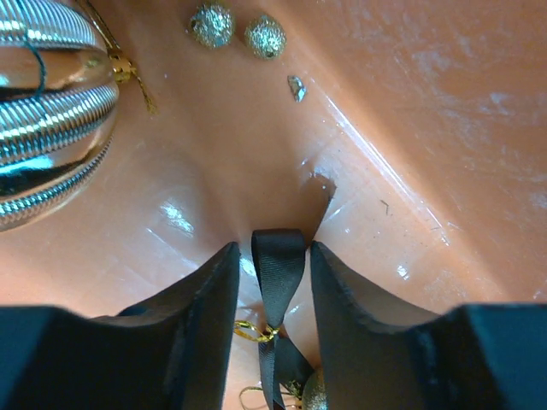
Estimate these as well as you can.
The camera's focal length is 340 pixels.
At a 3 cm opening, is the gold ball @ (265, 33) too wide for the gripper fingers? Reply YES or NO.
NO.
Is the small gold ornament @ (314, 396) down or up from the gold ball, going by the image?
Down.
